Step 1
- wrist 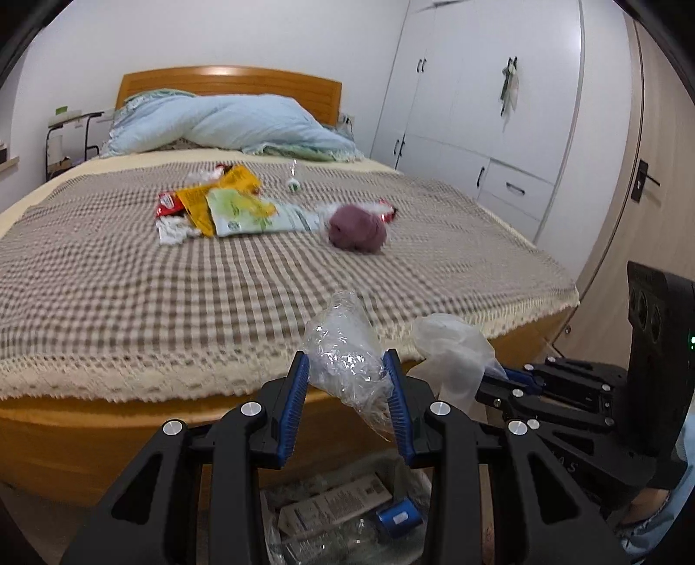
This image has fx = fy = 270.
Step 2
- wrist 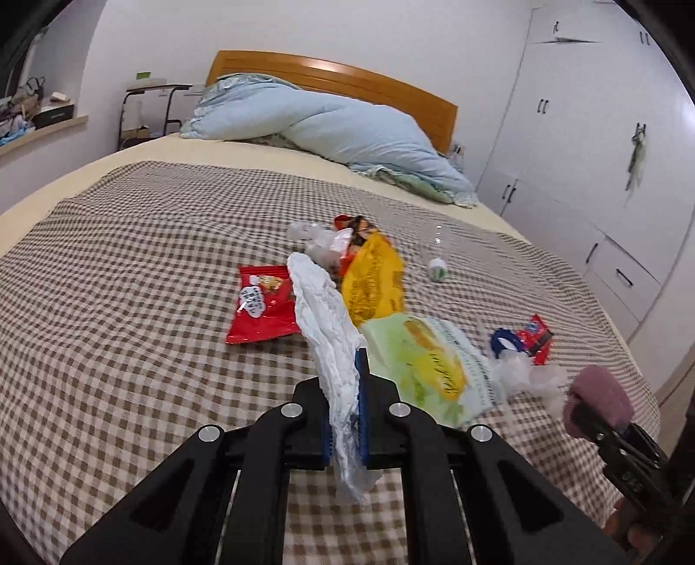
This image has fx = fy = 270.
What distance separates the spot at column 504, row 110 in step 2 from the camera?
The picture puts the spot at column 504, row 110 in step 2 at a depth of 146.1 cm.
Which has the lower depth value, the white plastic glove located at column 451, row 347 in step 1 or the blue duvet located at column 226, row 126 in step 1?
Of the white plastic glove located at column 451, row 347 in step 1 and the blue duvet located at column 226, row 126 in step 1, the one in front from the camera's view is the white plastic glove.
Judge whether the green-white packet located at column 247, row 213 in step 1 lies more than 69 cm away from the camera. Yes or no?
no
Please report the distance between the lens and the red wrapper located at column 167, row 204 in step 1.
The picture puts the red wrapper located at column 167, row 204 in step 1 at a depth of 31.9 cm.
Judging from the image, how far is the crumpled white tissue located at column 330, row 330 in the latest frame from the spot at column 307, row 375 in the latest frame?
The distance from the crumpled white tissue located at column 330, row 330 in the latest frame to the spot at column 307, row 375 in the latest frame is 10.5 cm.
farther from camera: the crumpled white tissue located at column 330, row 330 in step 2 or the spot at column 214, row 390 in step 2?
Given the crumpled white tissue located at column 330, row 330 in step 2 and the spot at column 214, row 390 in step 2, the farther one from the lens is the spot at column 214, row 390 in step 2.
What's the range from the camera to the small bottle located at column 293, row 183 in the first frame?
The estimated depth of the small bottle located at column 293, row 183 in the first frame from the camera is 53.1 cm.
